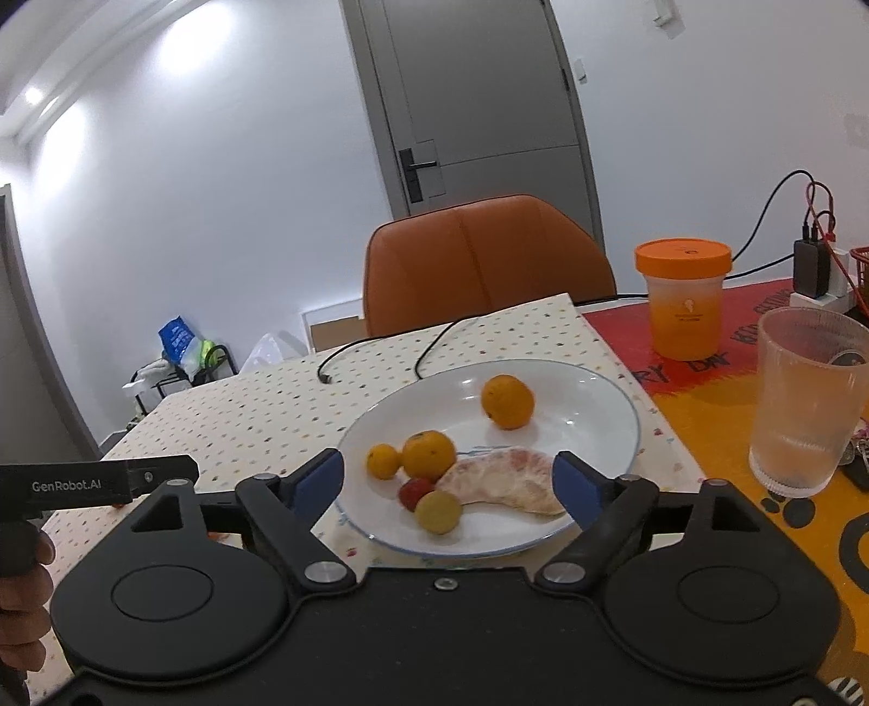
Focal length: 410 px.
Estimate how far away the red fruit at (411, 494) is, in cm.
26.2
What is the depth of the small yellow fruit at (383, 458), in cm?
28.5
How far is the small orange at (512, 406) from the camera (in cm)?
31.8
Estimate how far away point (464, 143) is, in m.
1.527
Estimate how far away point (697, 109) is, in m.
0.716
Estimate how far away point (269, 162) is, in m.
1.535
